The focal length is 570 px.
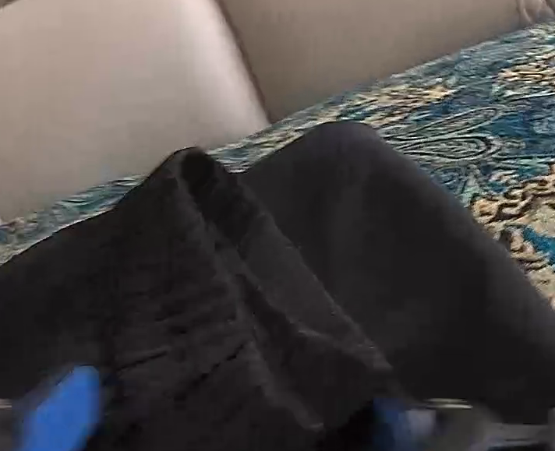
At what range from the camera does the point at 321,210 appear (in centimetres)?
20.4

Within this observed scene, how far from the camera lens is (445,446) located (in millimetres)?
79

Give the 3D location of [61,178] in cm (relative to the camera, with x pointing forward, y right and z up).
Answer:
(52.4, -20.4, 4.5)

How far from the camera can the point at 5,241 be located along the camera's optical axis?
49.4cm

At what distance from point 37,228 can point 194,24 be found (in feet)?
0.80

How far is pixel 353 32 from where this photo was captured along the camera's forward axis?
1.766 feet

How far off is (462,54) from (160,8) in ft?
0.94

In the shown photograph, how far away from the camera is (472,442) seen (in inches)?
3.17

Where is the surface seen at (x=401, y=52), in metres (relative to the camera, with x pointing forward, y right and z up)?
(0.541, 0.123, 0.168)

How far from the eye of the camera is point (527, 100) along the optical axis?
0.28 m

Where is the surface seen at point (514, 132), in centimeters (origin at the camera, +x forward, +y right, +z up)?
(25.9, 11.4, 4.4)

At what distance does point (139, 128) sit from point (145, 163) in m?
0.03

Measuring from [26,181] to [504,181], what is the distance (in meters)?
0.44

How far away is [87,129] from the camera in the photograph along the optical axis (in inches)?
20.60

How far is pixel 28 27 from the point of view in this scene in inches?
20.44

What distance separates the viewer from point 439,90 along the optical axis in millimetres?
350
